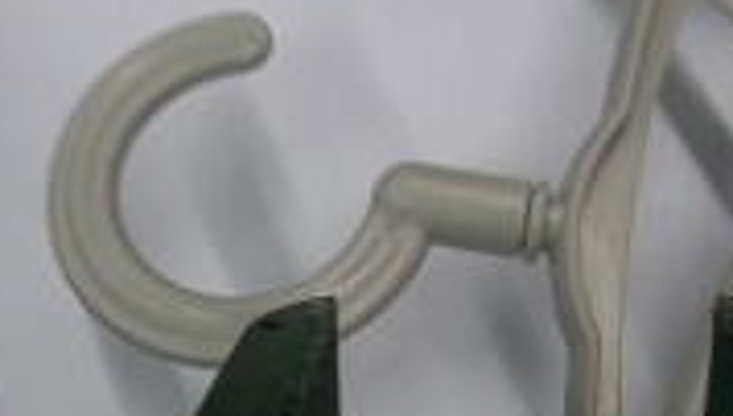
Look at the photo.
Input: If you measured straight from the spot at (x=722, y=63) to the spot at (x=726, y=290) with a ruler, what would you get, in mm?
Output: 55 millimeters
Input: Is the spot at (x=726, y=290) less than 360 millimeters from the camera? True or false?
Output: true
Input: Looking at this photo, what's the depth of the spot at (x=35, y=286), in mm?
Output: 181 millimeters
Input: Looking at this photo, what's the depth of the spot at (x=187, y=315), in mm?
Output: 144 millimeters
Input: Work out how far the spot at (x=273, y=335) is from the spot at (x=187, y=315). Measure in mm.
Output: 53 millimeters
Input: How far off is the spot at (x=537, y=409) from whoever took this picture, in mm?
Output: 159 millimeters
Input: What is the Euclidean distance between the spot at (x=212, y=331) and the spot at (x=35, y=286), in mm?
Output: 57 millimeters
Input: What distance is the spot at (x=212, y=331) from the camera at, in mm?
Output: 142 millimeters
